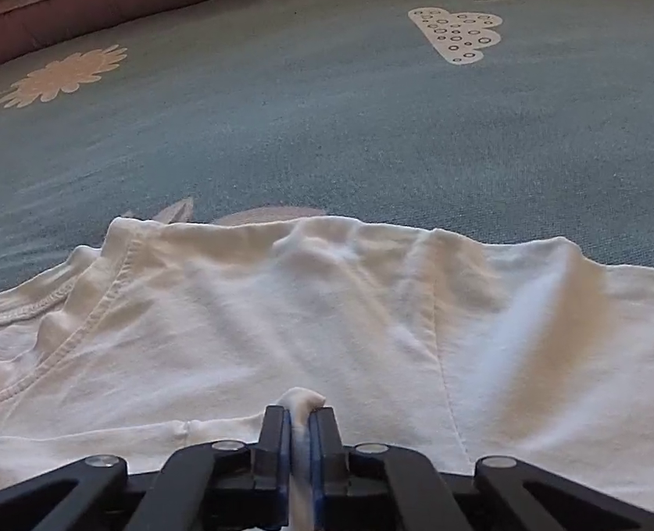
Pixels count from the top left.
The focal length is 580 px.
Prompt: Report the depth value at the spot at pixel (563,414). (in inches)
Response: 6.3 in.

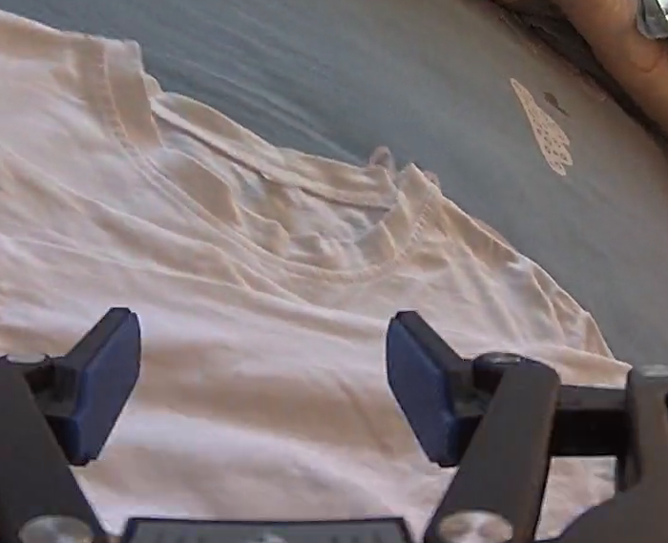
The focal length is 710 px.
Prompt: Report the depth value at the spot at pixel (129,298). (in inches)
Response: 8.9 in.

